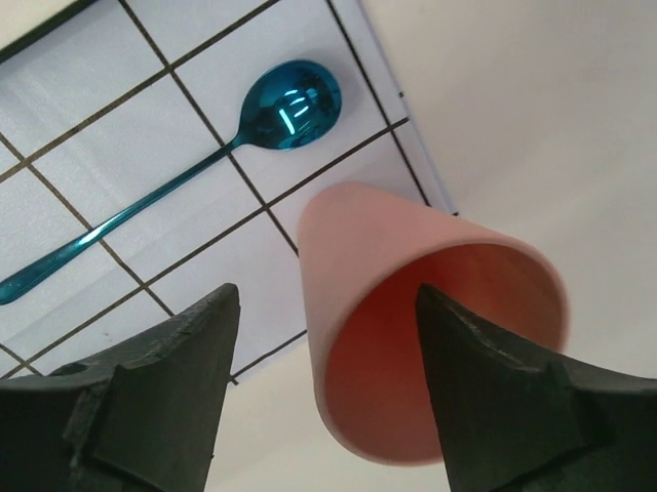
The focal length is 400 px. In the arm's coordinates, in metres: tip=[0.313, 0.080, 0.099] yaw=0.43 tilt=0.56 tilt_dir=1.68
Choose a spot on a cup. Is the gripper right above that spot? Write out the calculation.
Cup: at (371, 243)
Where the gripper would land: (311, 256)
Gap right in the image ≈ 0.012 m
Gap up in the image ≈ 0.022 m
Image right, in the arm's axes = (cos(yaw), sin(yaw)) = (cos(0.43), sin(0.43)) = (0.909, 0.417)
Image up, in the arm's axes = (-sin(yaw), cos(yaw)) = (-0.417, 0.909)
Move = gap right · image right + gap up · image up = 0.012 · (0.909, 0.417) + 0.022 · (-0.417, 0.909) = (0.002, 0.025) m
Target = tip + move = (0.313, 0.080) + (0.002, 0.025) = (0.315, 0.105) m
Length of the move = √(0.002² + 0.025²) = 0.025 m
Lined up (within 0.02 m)? 0.025 ≥ 0.02, so no
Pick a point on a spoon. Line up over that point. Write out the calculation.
Spoon: at (291, 107)
Where the gripper would land: (311, 256)
Gap right in the image ≈ -0.004 m
Gap up in the image ≈ 0.062 m
Image right, in the arm's axes = (cos(yaw), sin(yaw)) = (cos(0.43), sin(0.43)) = (0.909, 0.417)
Image up, in the arm's axes = (-sin(yaw), cos(yaw)) = (-0.417, 0.909)
Move = gap right · image right + gap up · image up = -0.004 · (0.909, 0.417) + 0.062 · (-0.417, 0.909) = (-0.029, 0.055) m
Target = tip + move = (0.313, 0.080) + (-0.029, 0.055) = (0.284, 0.135) m
Length of the move = √((-0.029)² + 0.055²) = 0.062 m
Already lined up (within 0.02 m)? 0.062 ≥ 0.02, so no
